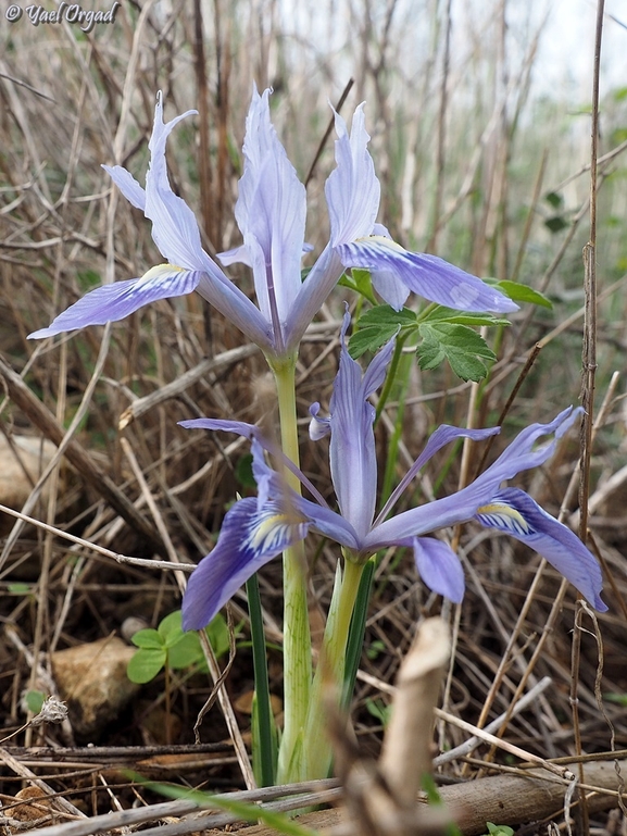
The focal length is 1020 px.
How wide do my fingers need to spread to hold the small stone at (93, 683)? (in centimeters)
In reality, the small stone at (93, 683) is 1.7 cm wide.
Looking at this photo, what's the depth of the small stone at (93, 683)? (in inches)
From the viewpoint of this photo, the small stone at (93, 683) is 8.3 in away.
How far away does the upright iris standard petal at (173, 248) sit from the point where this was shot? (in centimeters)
The distance from the camera to the upright iris standard petal at (173, 248) is 15.8 cm.
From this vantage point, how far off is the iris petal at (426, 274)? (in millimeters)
The distance between the lens and the iris petal at (426, 274) is 153 mm.
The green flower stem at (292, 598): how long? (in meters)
Along its longest axis, the green flower stem at (292, 598) measures 0.068 m.
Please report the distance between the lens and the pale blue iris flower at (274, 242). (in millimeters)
The distance between the lens and the pale blue iris flower at (274, 242) is 163 mm.
